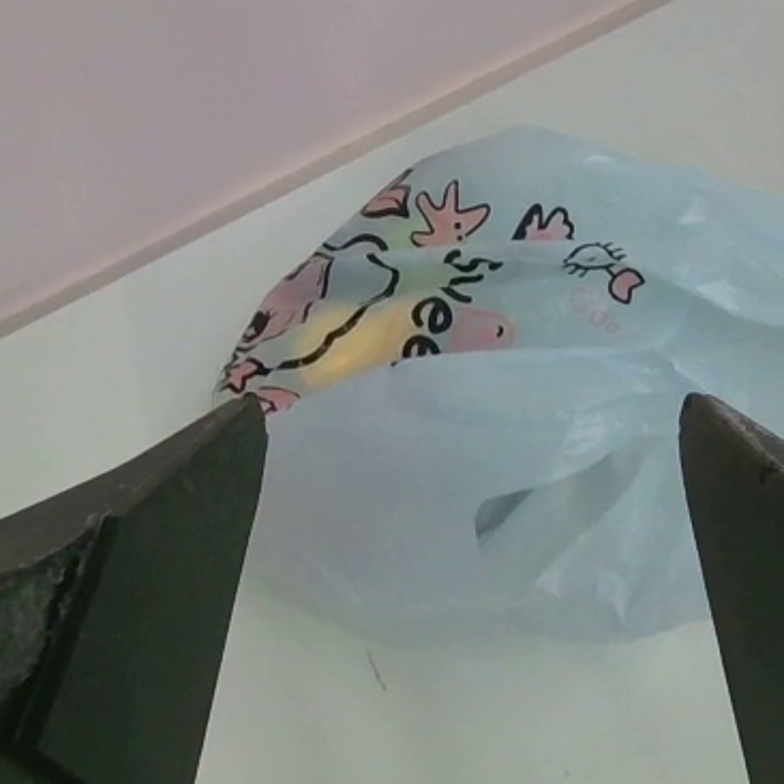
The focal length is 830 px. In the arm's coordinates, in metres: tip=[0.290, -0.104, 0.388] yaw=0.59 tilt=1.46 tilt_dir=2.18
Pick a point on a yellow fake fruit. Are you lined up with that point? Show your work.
Yellow fake fruit: at (348, 358)
Spot straight below the gripper: (616, 696)
Offset right in the image ≈ -0.144 m
Offset up in the image ≈ 0.191 m
Image right, in the arm's axes = (cos(yaw), sin(yaw)) = (cos(0.59), sin(0.59)) = (0.831, 0.556)
Image up, in the arm's axes = (-sin(yaw), cos(yaw)) = (-0.556, 0.831)
Move = offset right · image right + offset up · image up = -0.144 · (0.831, 0.556) + 0.191 · (-0.556, 0.831) = (-0.226, 0.079) m
New position = tip + move = (0.290, -0.104) + (-0.226, 0.079) = (0.064, -0.025) m
Distance to move = √((-0.226)² + 0.079²) = 0.239 m
Lined up (within 0.02 m)? 0.239 ≥ 0.02, so no
